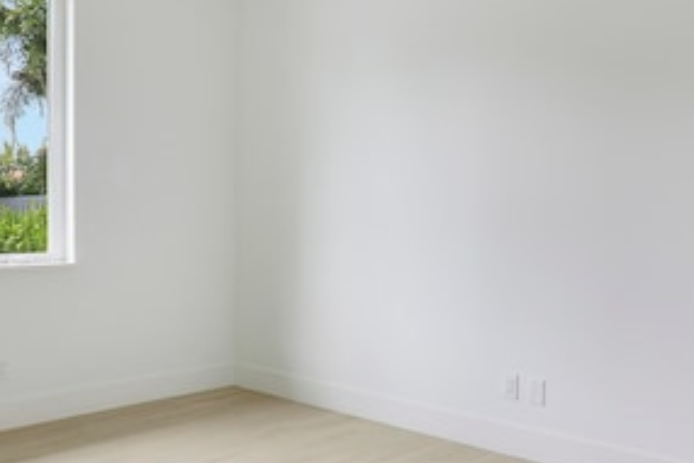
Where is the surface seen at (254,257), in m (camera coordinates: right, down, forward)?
(-0.63, 0.18, 5.00)

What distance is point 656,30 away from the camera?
135 inches

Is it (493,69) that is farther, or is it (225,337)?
(225,337)

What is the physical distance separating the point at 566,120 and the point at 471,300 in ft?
3.27

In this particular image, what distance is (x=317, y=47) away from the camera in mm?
4670

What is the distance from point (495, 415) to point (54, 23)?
10.6 ft

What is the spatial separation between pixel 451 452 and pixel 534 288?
0.91 meters

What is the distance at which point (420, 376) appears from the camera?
13.6ft

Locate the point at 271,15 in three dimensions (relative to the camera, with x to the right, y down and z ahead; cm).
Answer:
(-51, -139, 493)

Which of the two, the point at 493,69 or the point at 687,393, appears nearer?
the point at 687,393

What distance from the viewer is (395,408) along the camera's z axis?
4228 millimetres

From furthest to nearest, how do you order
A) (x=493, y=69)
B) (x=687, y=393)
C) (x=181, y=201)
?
(x=181, y=201), (x=493, y=69), (x=687, y=393)

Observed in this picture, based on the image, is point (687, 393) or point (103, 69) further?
point (103, 69)

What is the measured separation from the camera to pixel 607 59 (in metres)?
3.56

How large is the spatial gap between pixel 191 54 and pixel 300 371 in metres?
2.15

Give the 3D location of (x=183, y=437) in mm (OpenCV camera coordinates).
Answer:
(-868, 1090, 3839)

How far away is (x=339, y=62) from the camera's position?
456cm

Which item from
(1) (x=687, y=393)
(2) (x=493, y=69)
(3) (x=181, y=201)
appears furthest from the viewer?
(3) (x=181, y=201)

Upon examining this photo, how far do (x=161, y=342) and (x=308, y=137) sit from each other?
1589mm

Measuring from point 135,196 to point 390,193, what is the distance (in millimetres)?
1546

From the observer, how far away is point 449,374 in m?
4.03

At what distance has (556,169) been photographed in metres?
3.69

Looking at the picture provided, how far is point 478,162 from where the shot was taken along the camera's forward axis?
3.95 m
